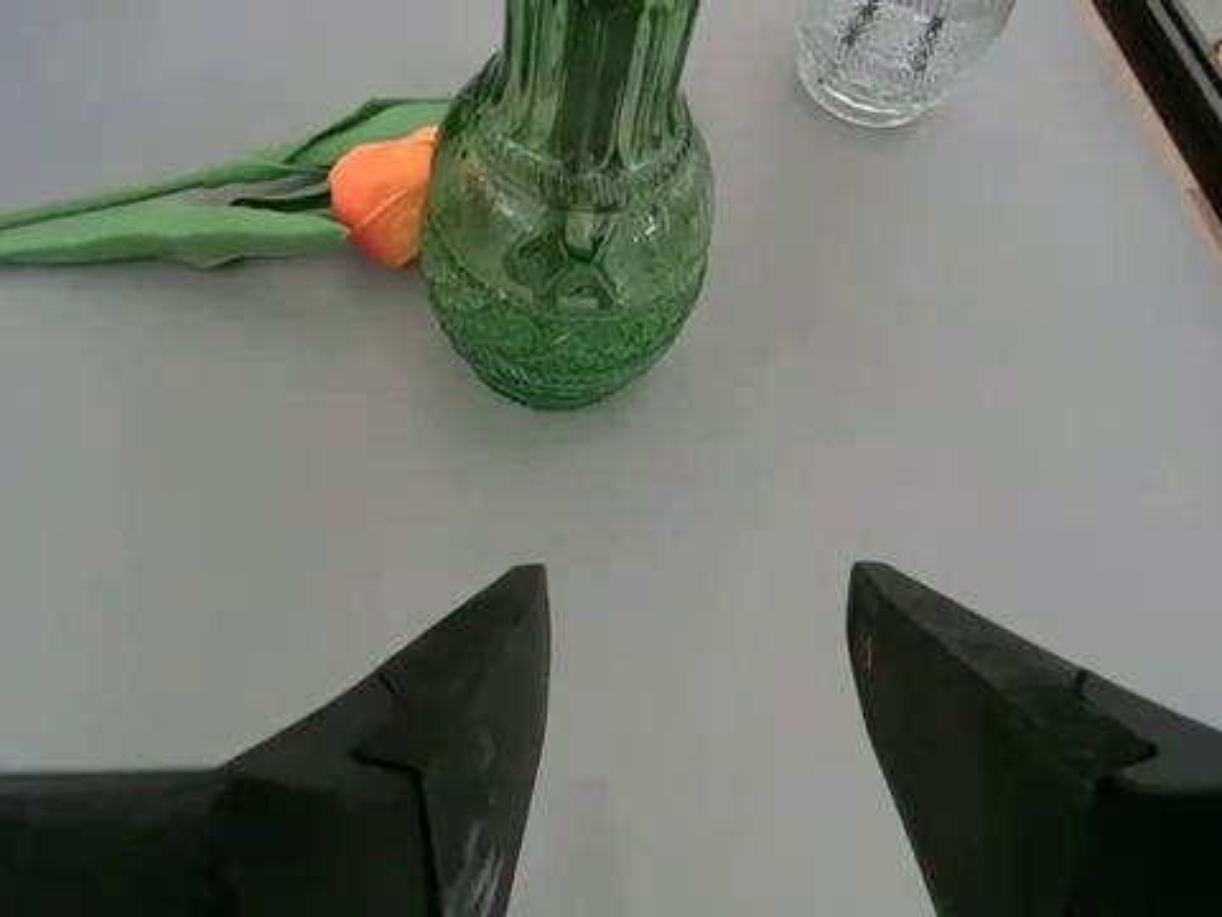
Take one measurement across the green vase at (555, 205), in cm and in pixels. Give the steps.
True size: about 6.7 cm
Opposite edges: (423, 205), (711, 205)
Size in pixels = 711 - 423 = 288 px
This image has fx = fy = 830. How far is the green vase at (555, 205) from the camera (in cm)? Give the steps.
Depth = focal length * true size / size in pixels = 830 * 6.7 / 288 = 19.3 cm
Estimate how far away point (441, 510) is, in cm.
22.2
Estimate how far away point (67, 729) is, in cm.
18.4
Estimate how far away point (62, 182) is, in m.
0.25
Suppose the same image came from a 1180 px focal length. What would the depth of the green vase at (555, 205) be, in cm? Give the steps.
Depth = focal length * true size / size in pixels = 1180 * 6.7 / 288 = 27.5 cm
